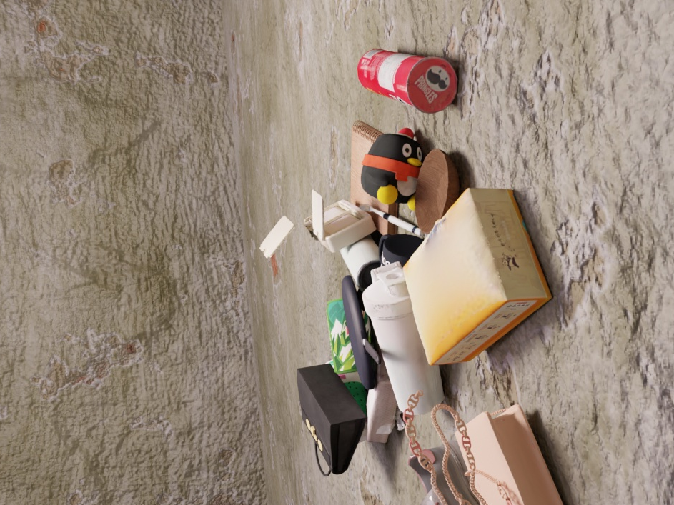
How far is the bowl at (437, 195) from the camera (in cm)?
90.0
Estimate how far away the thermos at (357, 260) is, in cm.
117.6
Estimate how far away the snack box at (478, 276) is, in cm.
79.0
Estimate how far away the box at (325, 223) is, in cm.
117.1
